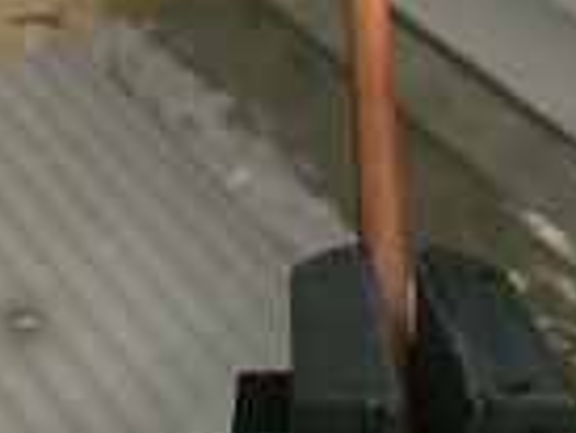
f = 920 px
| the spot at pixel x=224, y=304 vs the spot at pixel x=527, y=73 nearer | The spot at pixel x=224, y=304 |
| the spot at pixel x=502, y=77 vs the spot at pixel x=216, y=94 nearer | The spot at pixel x=216, y=94 |
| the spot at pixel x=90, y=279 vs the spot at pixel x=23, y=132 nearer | The spot at pixel x=90, y=279 |
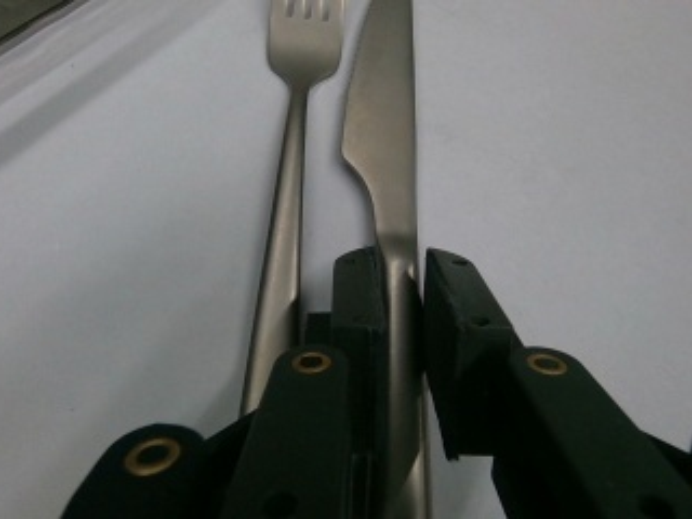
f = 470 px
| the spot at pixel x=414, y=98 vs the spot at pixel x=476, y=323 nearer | The spot at pixel x=476, y=323 |
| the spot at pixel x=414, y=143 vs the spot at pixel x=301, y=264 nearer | The spot at pixel x=301, y=264 |
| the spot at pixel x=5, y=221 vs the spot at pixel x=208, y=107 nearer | The spot at pixel x=5, y=221 |
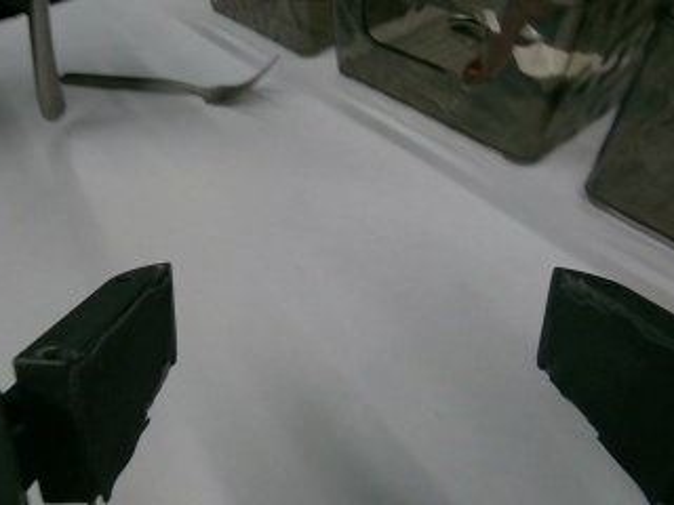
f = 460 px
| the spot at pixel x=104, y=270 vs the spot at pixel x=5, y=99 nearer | The spot at pixel x=104, y=270 |
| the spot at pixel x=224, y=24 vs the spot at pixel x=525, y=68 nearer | The spot at pixel x=525, y=68 |
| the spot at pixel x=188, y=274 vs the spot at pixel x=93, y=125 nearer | The spot at pixel x=188, y=274 |
